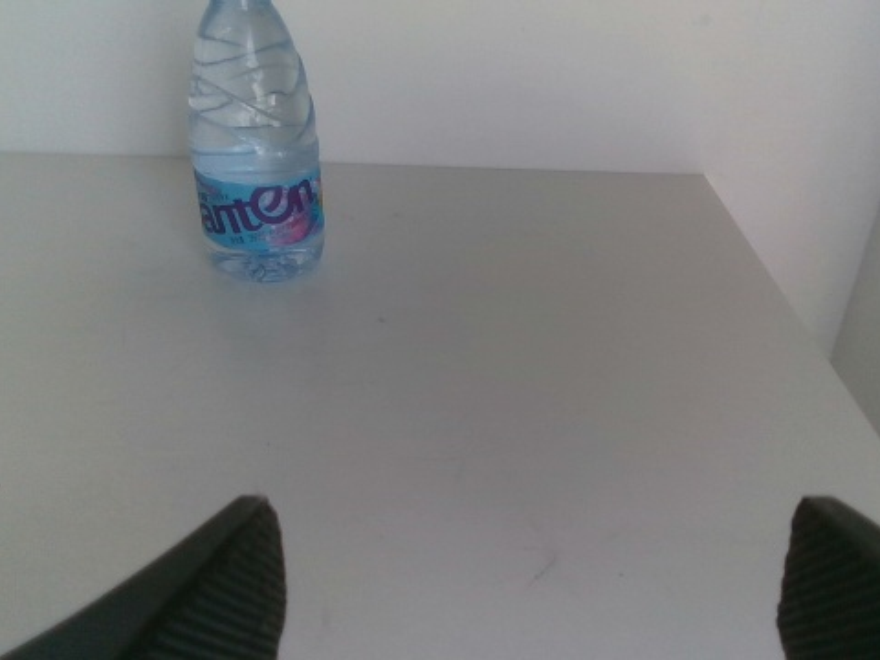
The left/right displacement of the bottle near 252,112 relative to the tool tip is 13.1 cm left.
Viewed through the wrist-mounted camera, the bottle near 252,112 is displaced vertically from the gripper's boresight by 3.2 cm up.
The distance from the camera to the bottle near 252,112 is 42.5 cm.
